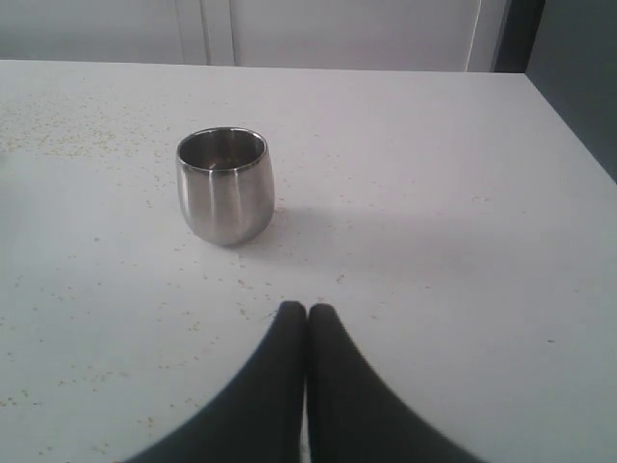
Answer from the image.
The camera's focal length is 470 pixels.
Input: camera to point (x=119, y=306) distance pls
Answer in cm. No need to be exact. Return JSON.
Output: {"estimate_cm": 34}
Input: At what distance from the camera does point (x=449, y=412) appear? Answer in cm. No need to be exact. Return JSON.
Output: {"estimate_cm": 28}
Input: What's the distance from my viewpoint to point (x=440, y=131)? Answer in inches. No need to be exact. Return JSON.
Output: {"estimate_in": 22}
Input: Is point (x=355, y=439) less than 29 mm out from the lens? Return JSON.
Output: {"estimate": false}
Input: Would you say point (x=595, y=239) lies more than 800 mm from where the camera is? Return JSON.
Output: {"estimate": false}
